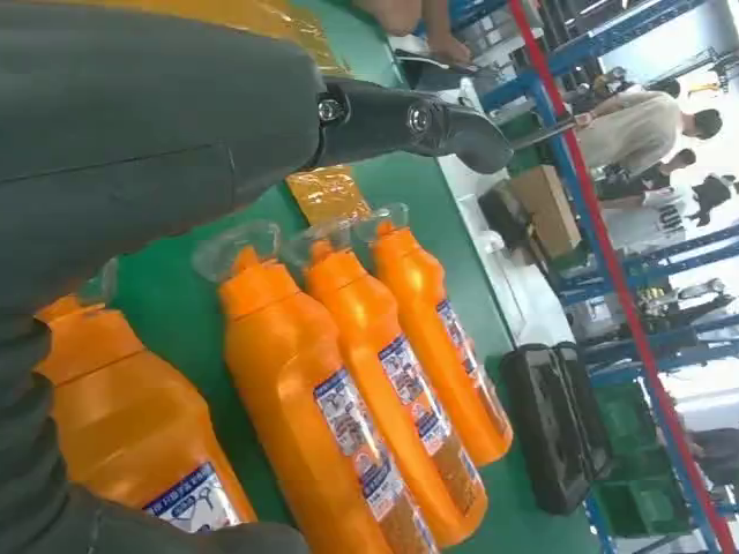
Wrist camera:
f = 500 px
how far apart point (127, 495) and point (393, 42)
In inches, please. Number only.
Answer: 32.1
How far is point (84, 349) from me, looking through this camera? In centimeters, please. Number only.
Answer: 21.9
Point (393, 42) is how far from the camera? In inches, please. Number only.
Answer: 33.1
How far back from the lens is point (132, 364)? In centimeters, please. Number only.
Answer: 22.8
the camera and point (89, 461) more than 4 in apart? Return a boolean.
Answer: true
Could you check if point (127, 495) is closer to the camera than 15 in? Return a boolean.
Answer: true
